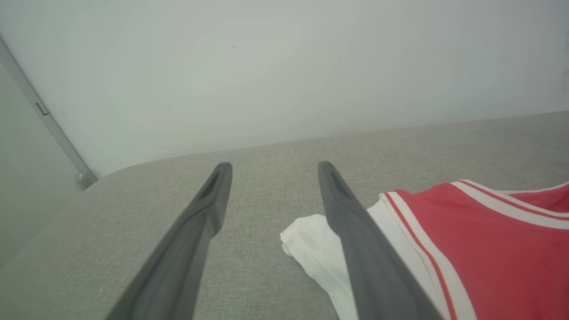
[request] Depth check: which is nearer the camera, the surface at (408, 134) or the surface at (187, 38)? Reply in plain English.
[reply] Depth-wise, of the surface at (408, 134) and the surface at (187, 38), the nearer is the surface at (408, 134).
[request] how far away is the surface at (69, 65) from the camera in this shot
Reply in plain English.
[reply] The range from the camera to the surface at (69, 65) is 20.1 inches.
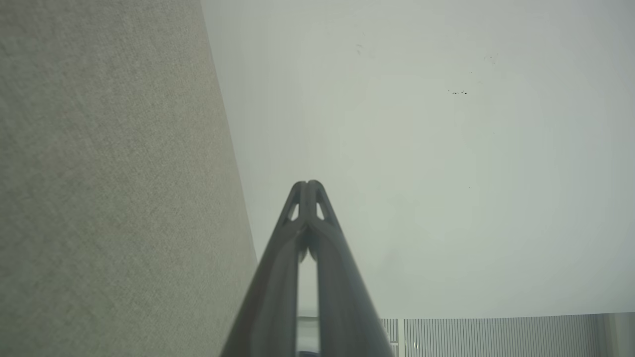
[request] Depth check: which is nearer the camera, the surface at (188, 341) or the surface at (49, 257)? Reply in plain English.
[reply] Depth-wise, of the surface at (188, 341) and the surface at (49, 257), the nearer is the surface at (49, 257).
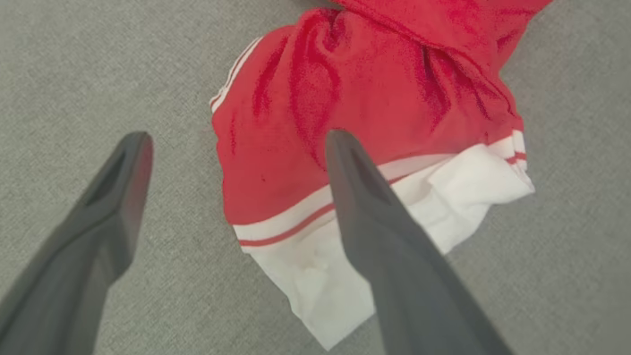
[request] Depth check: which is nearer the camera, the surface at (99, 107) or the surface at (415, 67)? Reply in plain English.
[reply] Depth-wise, of the surface at (99, 107) and the surface at (415, 67), the nearer is the surface at (415, 67).
